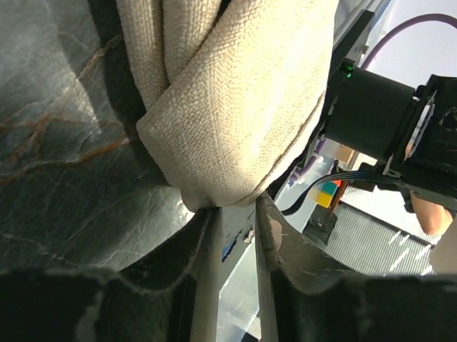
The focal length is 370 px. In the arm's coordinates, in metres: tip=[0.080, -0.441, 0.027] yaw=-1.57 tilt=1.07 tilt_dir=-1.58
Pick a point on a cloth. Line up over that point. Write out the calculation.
Cloth: at (229, 69)
Spot straight below the gripper: (201, 186)
Offset right in the image ≈ -0.013 m (as if seen from straight overhead; perspective puts the point's pixel right of the landing spot)
Offset up in the image ≈ 0.077 m
Image right, in the arm's axes = (cos(yaw), sin(yaw)) = (cos(-1.57), sin(-1.57)) = (0.001, -1.000)
Image up, in the arm's axes = (-sin(yaw), cos(yaw)) = (1.000, 0.001)
Move = offset right × image right + offset up × image up = -0.013 × (0.001, -1.000) + 0.077 × (1.000, 0.001) = (0.077, 0.013) m
Target = tip + move = (0.080, -0.441) + (0.077, 0.013) = (0.157, -0.428) m
Length of the move = √(0.077² + 0.013²) = 0.078 m
Lined up before the move (within 0.02 m)? 0.078 ≥ 0.02, so no
